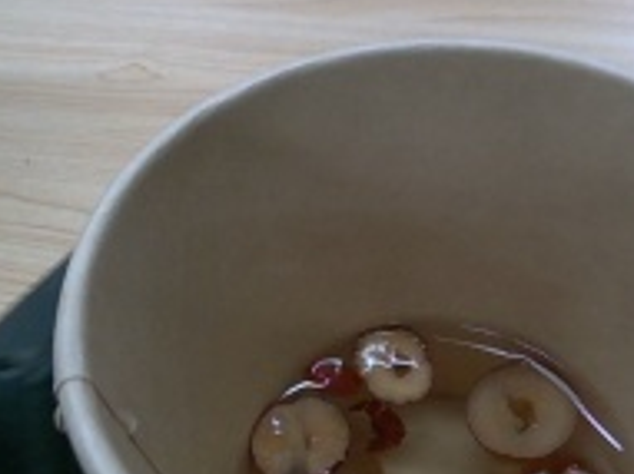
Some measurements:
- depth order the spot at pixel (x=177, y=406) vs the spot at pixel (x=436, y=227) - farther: The spot at pixel (x=436, y=227).
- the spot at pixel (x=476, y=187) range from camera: 11 cm.
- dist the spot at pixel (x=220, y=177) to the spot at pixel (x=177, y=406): 3 cm.
